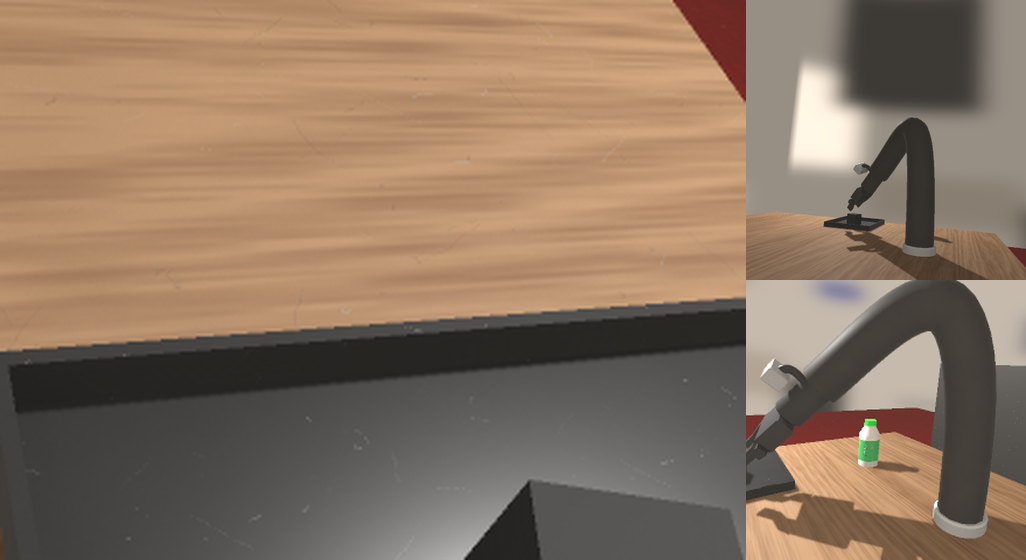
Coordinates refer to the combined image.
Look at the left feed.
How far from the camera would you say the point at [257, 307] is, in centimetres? About 28.5 centimetres.
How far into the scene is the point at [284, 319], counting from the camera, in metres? About 0.285 metres.
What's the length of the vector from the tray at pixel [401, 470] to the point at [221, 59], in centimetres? About 14.4 centimetres.
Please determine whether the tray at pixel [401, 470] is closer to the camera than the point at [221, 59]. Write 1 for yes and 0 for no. 1
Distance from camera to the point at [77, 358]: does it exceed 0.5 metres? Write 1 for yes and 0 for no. 0
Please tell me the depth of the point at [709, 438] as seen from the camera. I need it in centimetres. About 30.1 centimetres.
